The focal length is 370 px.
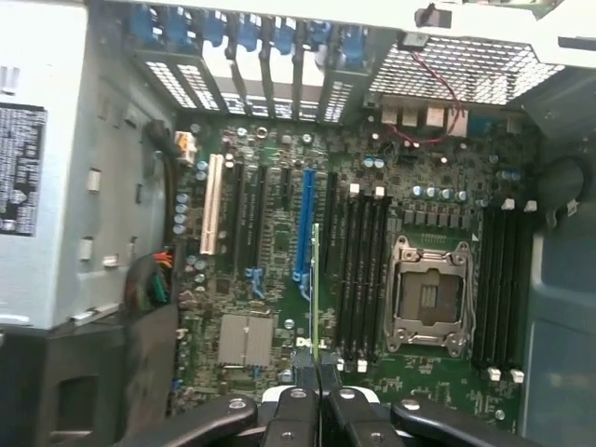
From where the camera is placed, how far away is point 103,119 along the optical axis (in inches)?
8.23

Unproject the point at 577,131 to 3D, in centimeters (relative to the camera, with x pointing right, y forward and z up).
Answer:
(20.2, 26.1, 6.9)

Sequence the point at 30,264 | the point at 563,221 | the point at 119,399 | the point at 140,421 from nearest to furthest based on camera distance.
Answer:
the point at 30,264
the point at 119,399
the point at 140,421
the point at 563,221

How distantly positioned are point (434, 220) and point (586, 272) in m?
0.115

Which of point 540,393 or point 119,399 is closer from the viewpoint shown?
point 119,399

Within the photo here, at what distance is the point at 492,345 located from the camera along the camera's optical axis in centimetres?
32.2

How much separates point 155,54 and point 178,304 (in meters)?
0.193

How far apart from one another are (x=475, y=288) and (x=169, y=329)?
26.2 cm

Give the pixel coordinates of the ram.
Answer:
(316, 289)

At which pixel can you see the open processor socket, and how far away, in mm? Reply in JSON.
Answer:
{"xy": [426, 298], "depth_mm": 322}

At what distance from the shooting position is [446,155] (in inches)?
13.00

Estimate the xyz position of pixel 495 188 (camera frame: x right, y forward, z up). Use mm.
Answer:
(180, 330, 36)

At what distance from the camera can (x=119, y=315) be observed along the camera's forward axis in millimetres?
229

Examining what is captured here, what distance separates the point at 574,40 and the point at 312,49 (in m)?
0.144

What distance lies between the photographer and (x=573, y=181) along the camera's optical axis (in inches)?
11.31

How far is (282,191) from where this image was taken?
32.0cm

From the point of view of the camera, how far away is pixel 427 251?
12.70 inches

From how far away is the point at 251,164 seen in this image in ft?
1.071
